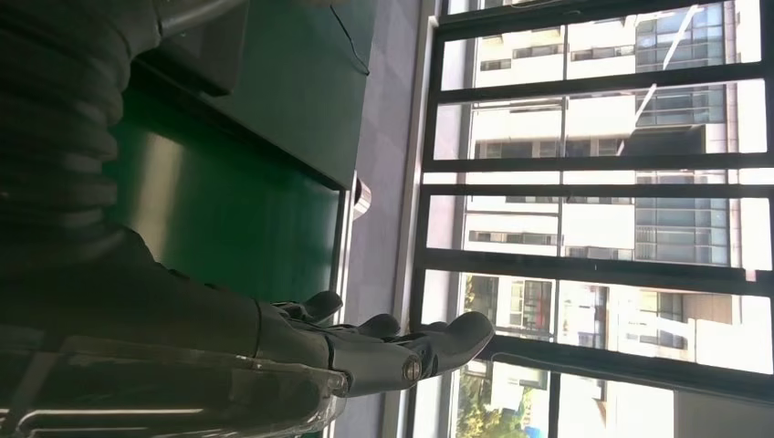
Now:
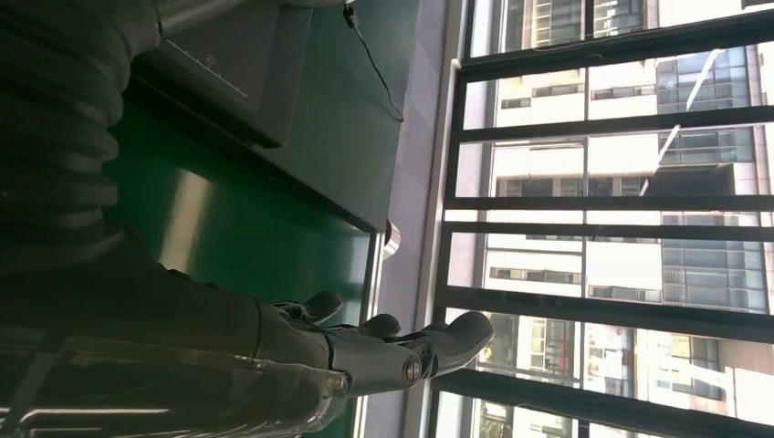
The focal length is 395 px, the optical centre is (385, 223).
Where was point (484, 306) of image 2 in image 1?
[463, 267]
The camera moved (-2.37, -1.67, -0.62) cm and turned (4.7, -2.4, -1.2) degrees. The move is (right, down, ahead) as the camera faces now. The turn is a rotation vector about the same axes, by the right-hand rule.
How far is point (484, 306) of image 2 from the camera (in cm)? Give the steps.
Match in image 1: (463, 267)
Lens distortion: small
Corrected for the turn = (463, 267) rotated by (-4.7, 2.4, 1.2) degrees = (480, 303)
Shift in x = 480 − 484 = -4 px, too small to triangulate
Depth ≈ 210.8 cm
